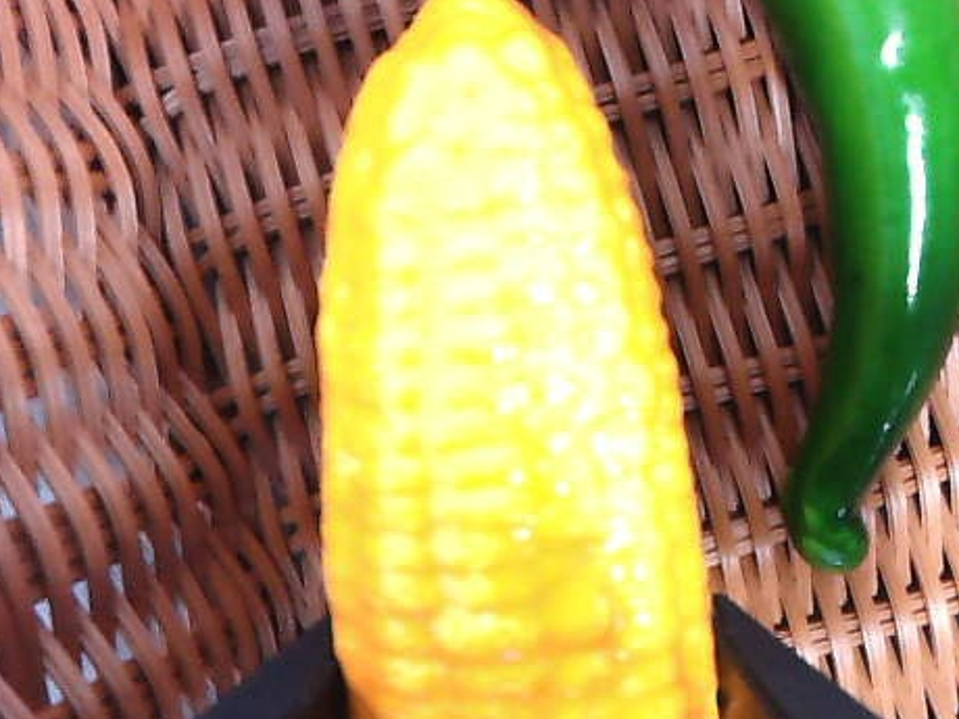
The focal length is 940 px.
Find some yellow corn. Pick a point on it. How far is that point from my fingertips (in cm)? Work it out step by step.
Where the fingertips would meet: at (545, 626), depth ≈ 12.3 cm
Yellow corn: at (503, 484), depth ≈ 8.9 cm
Ahead = object depth − fingertip depth = 8.9 − 12.3 = -3.4 cm
Right of the fingertips ≈ -0.4 cm
Down from the fingertips ≈ -2.2 cm
Distance = √(ahead² + right² + down²) = √((-3.4)² + (-0.4)² + (-2.2)²) = 4.1 cm
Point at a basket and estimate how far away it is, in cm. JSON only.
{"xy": [65, 315], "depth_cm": 12.9}
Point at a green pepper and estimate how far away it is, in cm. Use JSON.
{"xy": [897, 211], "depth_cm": 12.3}
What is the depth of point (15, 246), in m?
0.125
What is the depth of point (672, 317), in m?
0.150
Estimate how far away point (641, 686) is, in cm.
8.9
